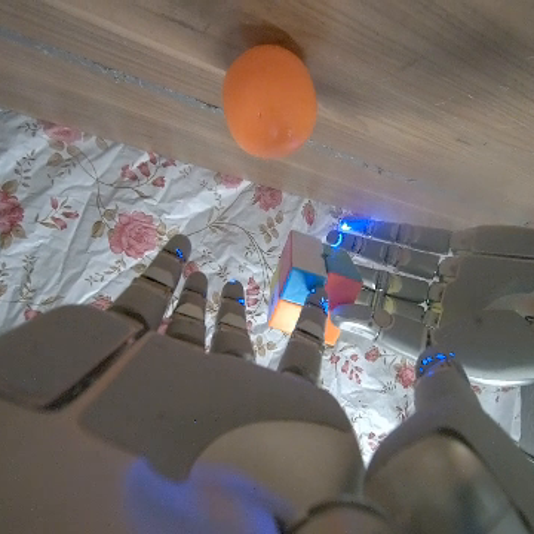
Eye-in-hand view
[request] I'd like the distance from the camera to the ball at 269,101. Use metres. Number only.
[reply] 0.236
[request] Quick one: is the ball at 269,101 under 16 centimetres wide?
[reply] yes
